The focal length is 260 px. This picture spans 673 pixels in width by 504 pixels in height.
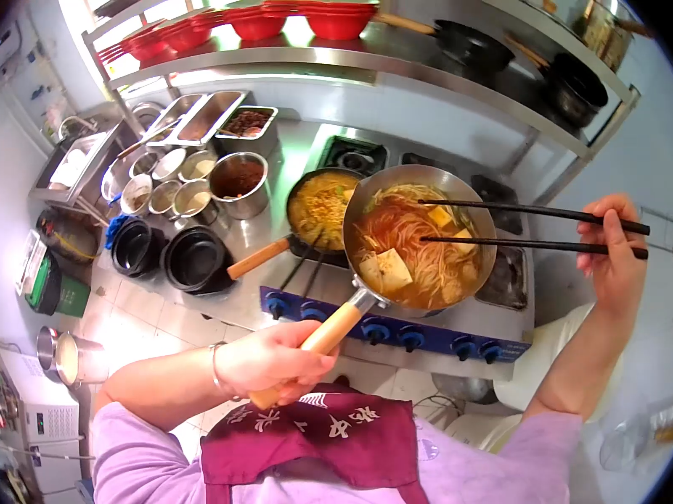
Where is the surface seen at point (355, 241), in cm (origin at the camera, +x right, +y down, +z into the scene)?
(2.3, -1.4, 32.3)

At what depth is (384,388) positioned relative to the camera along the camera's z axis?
1289 millimetres

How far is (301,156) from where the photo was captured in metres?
1.051

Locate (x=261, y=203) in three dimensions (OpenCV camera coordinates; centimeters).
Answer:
(-23.3, -15.2, 77.5)

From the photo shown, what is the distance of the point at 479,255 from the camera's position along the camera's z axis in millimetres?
291

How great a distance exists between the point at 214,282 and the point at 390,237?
19.65 inches

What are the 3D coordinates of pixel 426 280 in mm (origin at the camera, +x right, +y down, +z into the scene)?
(105, 33, 290)

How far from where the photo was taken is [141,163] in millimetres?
778

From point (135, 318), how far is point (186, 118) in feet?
4.833

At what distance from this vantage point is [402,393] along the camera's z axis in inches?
49.27

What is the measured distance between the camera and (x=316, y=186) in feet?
1.863

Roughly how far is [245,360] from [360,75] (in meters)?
0.940

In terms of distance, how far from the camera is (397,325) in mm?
553

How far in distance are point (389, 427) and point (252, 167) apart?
791 millimetres

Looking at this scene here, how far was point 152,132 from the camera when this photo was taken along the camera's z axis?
78.4cm

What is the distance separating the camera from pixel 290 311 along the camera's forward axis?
569 mm

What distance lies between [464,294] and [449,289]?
0.069 feet
